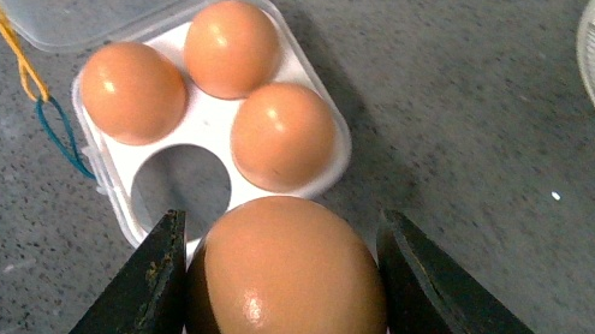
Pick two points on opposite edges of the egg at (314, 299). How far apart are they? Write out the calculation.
Real size ≈ 3.6 cm
Endpoints: (189, 299), (384, 299)
Size in pixels = 384 - 189 = 195 px
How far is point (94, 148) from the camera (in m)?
0.197
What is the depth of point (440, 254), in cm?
8.3
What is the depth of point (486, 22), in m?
0.239
